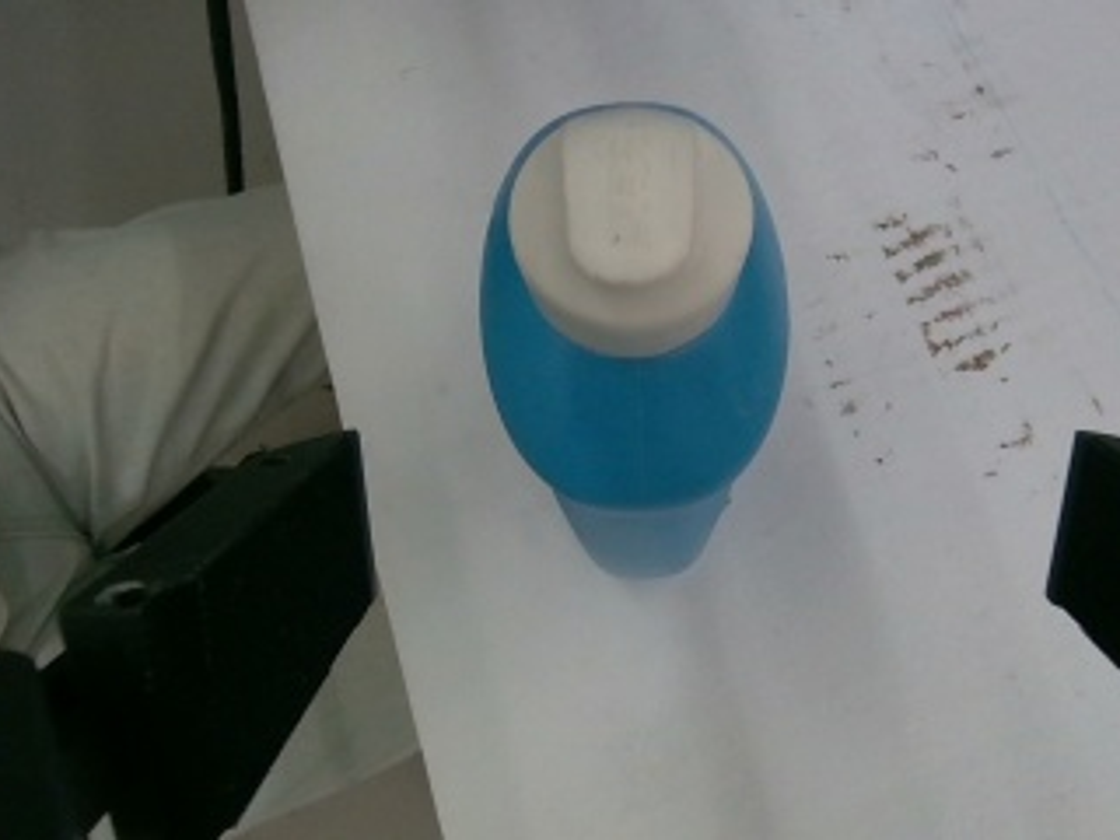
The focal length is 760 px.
the white cap @ (631, 201) grip opening (cm) ... 3.1
sensor-to-blue bottle @ (631, 271) distance (cm) ... 8.9
